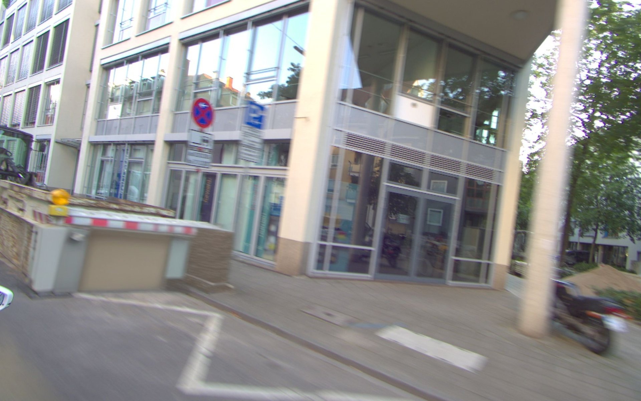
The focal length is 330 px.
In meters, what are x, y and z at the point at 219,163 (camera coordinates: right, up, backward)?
(-3.00, 1.31, -9.66)

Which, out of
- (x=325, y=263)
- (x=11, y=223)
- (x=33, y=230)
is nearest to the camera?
(x=33, y=230)

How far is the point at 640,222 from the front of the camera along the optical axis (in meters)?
32.6

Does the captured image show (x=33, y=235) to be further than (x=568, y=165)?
No

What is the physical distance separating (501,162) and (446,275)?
368cm

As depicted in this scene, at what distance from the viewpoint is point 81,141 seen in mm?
18167

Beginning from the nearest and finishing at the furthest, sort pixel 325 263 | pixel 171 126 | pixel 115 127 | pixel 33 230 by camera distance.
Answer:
pixel 33 230, pixel 325 263, pixel 171 126, pixel 115 127

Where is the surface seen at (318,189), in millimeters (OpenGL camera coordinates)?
(-81, 451, -7639)

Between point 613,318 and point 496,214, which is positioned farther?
point 496,214

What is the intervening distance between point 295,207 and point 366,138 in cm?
240

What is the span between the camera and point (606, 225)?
3210 cm

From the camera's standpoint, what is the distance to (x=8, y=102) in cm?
2346

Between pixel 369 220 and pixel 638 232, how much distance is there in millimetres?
27789

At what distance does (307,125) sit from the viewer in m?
7.63

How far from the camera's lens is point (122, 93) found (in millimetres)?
13542

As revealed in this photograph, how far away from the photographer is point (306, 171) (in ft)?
24.7

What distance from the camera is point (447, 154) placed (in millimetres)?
8987

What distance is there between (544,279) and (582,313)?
0.82 metres

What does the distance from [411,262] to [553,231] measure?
5002mm

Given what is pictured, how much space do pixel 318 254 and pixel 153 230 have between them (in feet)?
12.8

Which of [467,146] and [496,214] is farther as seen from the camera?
[496,214]

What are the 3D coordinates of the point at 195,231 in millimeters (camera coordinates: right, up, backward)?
(-2073, -348, -5381)

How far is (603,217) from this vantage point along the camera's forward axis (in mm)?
28163
